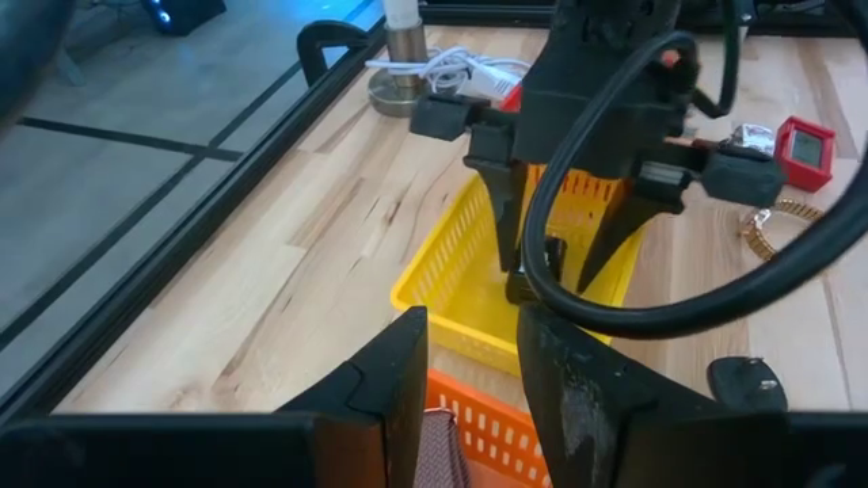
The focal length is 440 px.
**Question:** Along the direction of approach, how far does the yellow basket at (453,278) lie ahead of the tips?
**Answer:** I'd say 17.1 centimeters.

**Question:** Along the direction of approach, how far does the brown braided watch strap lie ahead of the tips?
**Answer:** I'd say 20.3 centimeters.

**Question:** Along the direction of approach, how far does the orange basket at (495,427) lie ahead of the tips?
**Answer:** I'd say 6.5 centimeters.

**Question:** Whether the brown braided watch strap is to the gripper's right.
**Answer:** yes

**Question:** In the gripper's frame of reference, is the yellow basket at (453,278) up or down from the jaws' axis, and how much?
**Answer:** Move the gripper 6.3 centimeters down.

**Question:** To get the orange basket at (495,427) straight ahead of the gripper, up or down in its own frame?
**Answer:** Move down.

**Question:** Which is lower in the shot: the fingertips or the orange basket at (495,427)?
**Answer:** In the shot, the orange basket at (495,427) appears lower than the fingertips.

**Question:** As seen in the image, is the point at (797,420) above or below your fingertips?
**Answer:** The point at (797,420) appears below the fingertips in the image.

